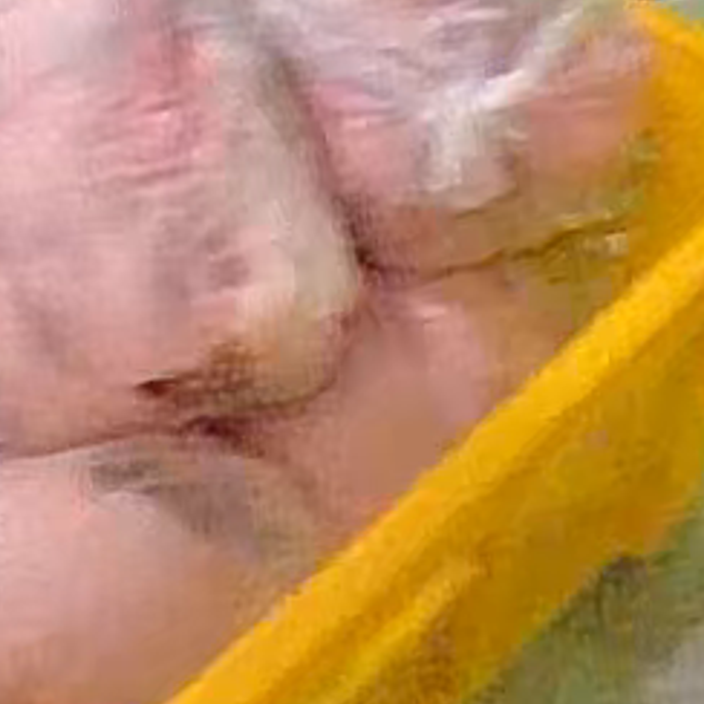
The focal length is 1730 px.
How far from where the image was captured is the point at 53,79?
0.473 meters

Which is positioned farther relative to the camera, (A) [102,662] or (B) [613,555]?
(B) [613,555]

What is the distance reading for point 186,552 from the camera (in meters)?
0.444

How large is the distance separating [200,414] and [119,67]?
9.7 cm

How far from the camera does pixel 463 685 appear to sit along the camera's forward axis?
0.540 metres

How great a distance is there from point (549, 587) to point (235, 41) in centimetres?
20.9

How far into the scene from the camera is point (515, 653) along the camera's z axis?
0.551m

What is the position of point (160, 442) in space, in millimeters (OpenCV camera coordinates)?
(-51, 24, 463)

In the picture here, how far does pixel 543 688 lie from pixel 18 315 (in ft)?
0.678

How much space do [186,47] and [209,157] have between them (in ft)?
0.104

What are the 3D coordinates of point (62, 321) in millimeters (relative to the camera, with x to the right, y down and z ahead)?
(-78, -8, 465)

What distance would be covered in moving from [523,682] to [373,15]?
0.701ft

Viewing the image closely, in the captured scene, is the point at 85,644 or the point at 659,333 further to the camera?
the point at 659,333

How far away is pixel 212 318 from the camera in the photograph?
1.517 feet

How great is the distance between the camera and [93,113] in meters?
0.469

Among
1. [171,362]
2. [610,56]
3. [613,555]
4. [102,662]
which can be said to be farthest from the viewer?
[613,555]

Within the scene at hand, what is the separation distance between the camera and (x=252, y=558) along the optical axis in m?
0.447

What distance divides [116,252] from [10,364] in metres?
0.043

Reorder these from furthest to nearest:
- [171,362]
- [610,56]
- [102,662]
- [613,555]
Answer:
1. [613,555]
2. [610,56]
3. [171,362]
4. [102,662]

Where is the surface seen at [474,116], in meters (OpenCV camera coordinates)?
(0.038, -0.072, 0.526)

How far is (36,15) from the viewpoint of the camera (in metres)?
0.479

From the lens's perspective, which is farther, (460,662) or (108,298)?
(460,662)

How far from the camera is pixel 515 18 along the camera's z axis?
51.6 cm
